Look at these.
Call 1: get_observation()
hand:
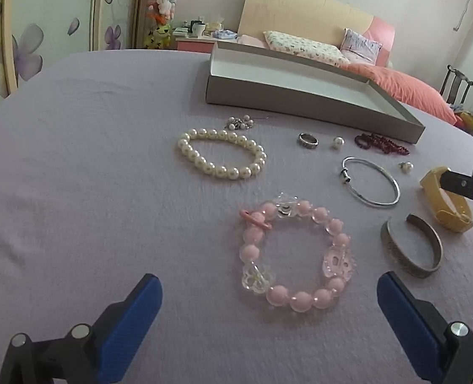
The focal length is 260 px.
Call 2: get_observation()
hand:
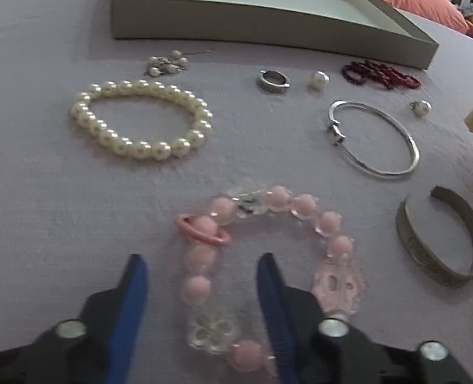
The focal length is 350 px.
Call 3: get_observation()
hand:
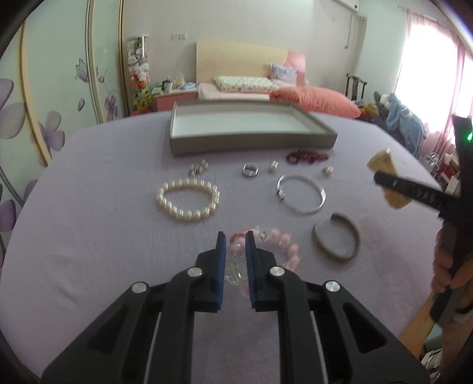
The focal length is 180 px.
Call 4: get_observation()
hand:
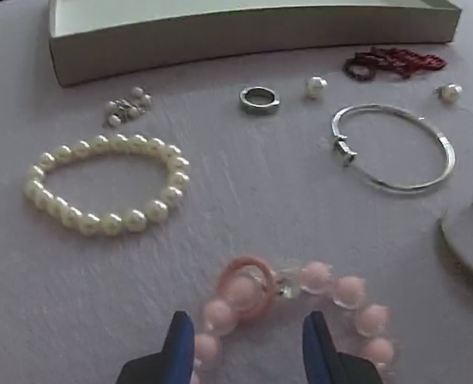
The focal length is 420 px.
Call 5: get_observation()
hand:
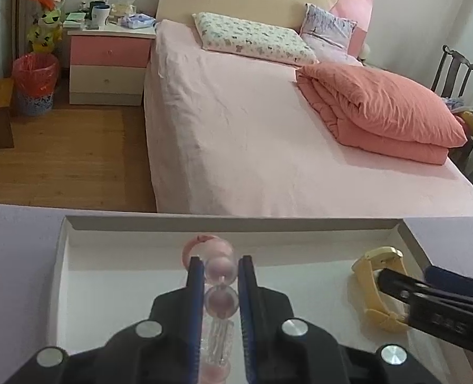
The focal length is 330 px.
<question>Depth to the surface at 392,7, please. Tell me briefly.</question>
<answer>That's 208.3cm.</answer>
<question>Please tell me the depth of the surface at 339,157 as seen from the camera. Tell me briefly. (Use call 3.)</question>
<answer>Maybe 32.5cm.</answer>
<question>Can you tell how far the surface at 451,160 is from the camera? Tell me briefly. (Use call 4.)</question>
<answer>Estimated at 20.8cm.</answer>
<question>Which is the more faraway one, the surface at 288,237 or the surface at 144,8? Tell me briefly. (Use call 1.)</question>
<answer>The surface at 144,8 is farther.</answer>
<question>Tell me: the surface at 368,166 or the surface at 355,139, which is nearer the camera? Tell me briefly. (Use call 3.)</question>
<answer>The surface at 368,166 is closest.</answer>
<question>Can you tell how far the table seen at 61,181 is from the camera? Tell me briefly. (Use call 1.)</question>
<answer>17.2cm.</answer>
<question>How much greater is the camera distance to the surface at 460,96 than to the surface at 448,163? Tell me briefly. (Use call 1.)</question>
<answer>Estimated 163.0cm.</answer>
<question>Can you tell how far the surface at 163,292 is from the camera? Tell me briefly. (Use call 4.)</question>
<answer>About 15.1cm from the camera.</answer>
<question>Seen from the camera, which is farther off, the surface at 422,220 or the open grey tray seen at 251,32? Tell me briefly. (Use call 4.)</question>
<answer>I think the open grey tray seen at 251,32.</answer>
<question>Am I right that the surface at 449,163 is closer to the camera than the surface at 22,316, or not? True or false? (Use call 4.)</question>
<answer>False</answer>
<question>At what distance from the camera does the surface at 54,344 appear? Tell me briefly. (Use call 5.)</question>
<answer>14.9cm.</answer>
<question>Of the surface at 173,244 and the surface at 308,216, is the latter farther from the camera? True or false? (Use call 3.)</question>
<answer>True</answer>
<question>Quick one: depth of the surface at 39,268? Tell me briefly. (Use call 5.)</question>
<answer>20.4cm from the camera.</answer>
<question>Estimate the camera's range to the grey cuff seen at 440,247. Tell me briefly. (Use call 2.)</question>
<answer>I'd say 16.9cm.</answer>
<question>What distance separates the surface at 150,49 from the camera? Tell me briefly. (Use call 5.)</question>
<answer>Somewhere near 157.4cm.</answer>
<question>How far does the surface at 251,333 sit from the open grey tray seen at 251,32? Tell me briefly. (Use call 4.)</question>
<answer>Around 20.1cm, point to point.</answer>
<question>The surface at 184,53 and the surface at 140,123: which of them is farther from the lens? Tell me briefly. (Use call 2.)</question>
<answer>the surface at 184,53</answer>
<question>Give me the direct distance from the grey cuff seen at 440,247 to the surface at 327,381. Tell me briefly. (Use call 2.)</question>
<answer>Just about 13.9cm.</answer>
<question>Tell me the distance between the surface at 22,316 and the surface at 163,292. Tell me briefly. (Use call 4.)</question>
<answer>Somewhere around 5.6cm.</answer>
